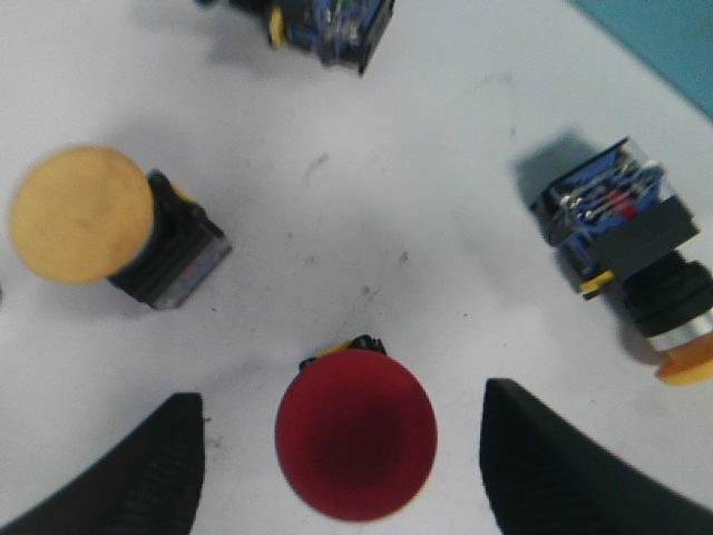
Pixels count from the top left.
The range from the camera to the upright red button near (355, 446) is 5.0 inches.
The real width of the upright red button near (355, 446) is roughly 1.5 inches.
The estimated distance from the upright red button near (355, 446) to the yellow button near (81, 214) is 3.5 inches.
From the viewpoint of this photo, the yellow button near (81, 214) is 5.5 inches away.
